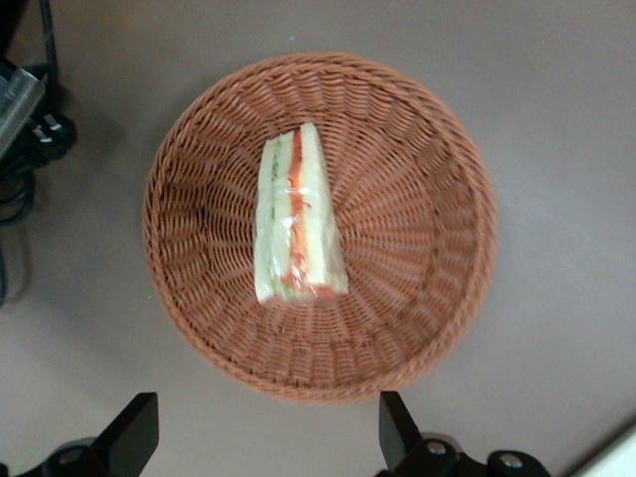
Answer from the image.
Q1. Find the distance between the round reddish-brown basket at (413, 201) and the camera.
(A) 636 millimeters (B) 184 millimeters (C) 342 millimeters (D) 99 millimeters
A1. (C)

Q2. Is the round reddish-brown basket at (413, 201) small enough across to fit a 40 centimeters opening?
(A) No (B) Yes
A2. (B)

